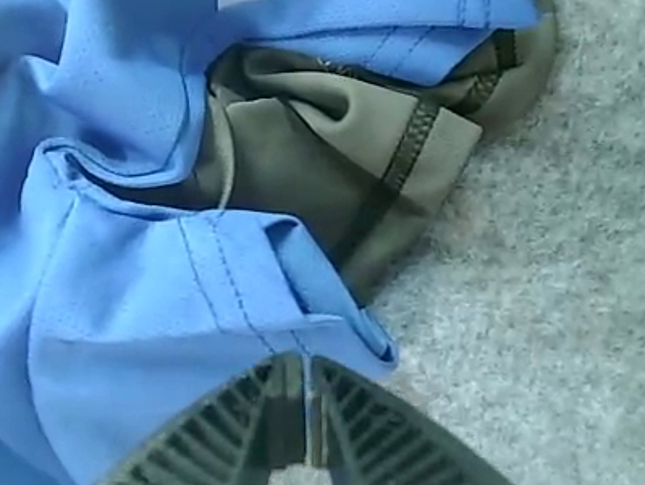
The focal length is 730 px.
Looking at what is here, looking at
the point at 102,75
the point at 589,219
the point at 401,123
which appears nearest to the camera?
the point at 102,75

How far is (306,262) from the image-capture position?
0.538 feet

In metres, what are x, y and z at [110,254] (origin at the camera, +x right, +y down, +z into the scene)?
(-0.046, 0.003, 0.158)

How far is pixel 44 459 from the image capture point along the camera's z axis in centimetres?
17.9

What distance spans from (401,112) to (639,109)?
73mm

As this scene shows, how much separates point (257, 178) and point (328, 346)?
4.5 cm

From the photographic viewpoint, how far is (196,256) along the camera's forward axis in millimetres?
155

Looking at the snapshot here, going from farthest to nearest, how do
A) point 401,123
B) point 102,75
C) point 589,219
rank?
point 589,219 > point 401,123 > point 102,75

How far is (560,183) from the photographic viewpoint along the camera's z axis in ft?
0.684

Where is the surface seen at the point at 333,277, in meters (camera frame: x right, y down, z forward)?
(0.003, 0.008, 0.166)

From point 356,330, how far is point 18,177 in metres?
0.084

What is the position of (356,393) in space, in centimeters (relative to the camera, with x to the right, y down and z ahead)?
(0.6, 2.5, 11.8)

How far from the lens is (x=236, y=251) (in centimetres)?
15.4

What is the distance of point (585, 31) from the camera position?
0.203 m

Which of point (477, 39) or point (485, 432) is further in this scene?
point (485, 432)

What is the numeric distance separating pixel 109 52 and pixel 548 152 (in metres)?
0.122

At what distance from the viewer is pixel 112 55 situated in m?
0.156

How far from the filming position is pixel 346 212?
0.662ft

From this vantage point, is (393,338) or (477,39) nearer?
(477,39)

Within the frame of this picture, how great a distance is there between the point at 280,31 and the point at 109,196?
0.064 metres

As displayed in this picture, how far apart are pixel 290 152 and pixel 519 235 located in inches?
2.90

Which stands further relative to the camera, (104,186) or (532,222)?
(532,222)

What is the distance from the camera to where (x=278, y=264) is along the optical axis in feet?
0.506
